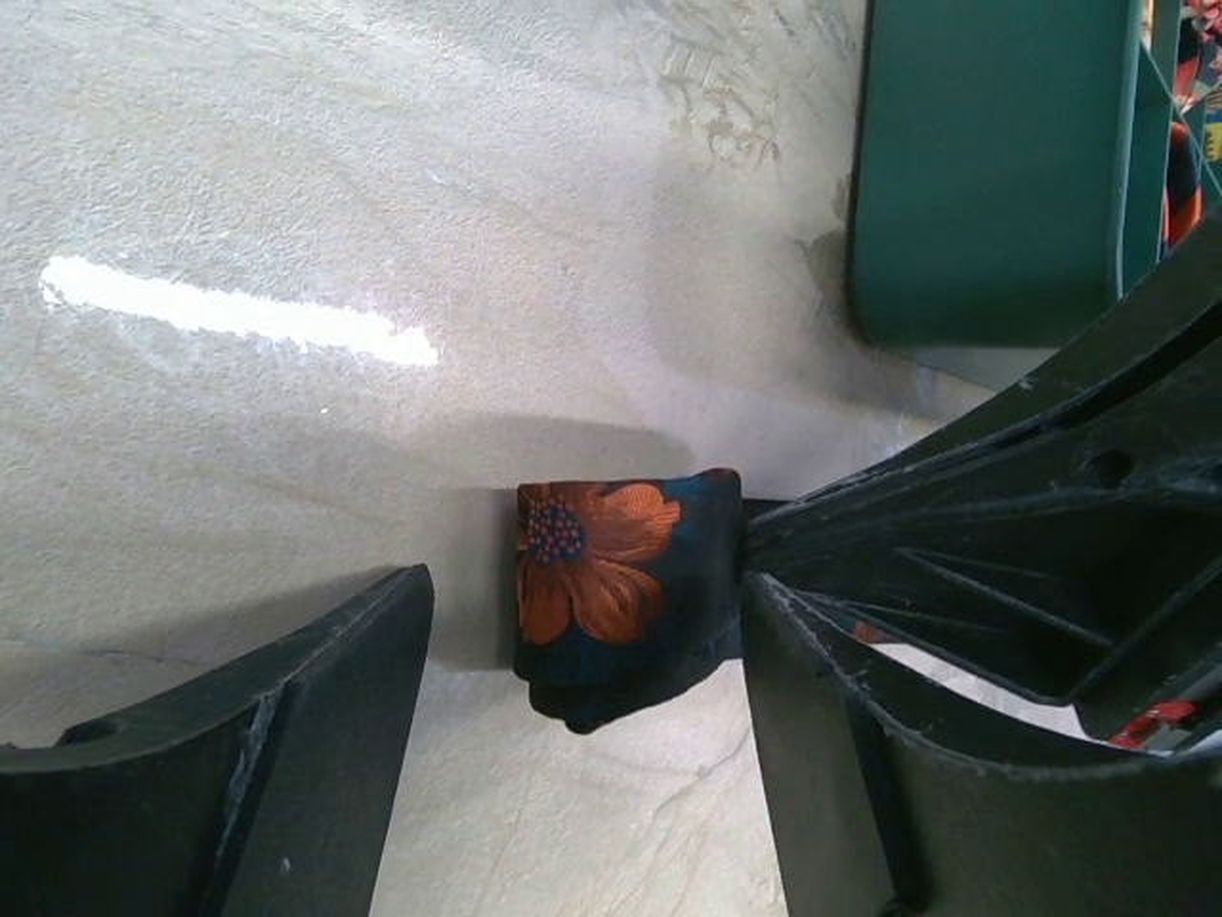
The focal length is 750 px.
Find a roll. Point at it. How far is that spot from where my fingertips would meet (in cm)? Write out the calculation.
Where the fingertips would meet: at (582, 588), depth: about 14.8 cm
Roll: at (615, 591), depth: about 14.2 cm
Forward = object depth - fingertip depth = 14.2 - 14.8 = -0.6 cm
Right of the fingertips: about 0.7 cm
Down from the fingertips: about 0.0 cm
Straight-line distance = sqrt(forward^2 + right^2 + down^2) = sqrt((-0.6)^2 + 0.7^2 + 0.0^2) = 0.9 cm
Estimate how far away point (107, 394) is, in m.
0.12
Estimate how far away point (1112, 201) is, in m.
0.19
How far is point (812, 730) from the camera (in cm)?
9.4
